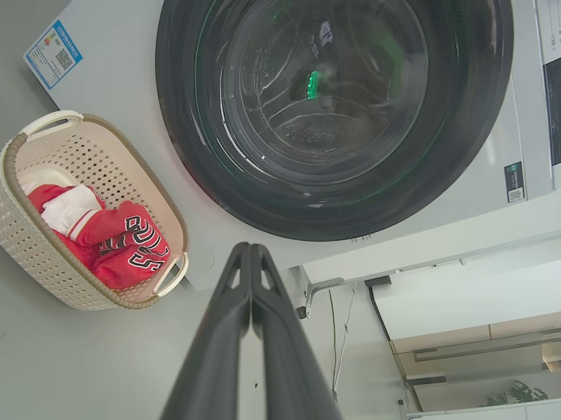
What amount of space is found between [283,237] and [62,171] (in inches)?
14.06

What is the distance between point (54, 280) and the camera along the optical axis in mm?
301

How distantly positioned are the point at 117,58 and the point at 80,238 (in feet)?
0.863

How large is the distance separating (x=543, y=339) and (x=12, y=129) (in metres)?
4.192

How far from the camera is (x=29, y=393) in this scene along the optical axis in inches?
11.53

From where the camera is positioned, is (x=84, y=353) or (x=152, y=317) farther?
(x=152, y=317)

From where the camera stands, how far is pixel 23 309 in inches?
12.56

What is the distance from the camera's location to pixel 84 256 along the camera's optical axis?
1.162 feet

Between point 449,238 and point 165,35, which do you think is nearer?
point 165,35

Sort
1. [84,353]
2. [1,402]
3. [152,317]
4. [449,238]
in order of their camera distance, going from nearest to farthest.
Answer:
[1,402] → [84,353] → [152,317] → [449,238]

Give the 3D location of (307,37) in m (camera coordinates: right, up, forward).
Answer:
(0.036, 0.237, 0.401)

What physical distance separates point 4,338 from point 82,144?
0.895 ft

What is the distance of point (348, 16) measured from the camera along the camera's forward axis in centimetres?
38.3

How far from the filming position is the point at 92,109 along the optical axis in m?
0.434

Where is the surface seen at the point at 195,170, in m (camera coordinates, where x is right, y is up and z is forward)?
(-0.133, 0.063, 0.444)

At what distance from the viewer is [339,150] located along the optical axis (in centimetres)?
45.6

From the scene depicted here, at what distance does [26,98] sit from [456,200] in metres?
0.710

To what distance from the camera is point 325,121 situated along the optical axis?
0.446 meters

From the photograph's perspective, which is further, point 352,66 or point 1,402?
point 352,66

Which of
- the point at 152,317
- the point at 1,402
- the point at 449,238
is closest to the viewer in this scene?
the point at 1,402

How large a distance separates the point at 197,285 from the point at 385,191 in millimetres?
415

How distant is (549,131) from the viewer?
436 mm

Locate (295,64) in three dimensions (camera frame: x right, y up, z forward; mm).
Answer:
(21, 208, 418)
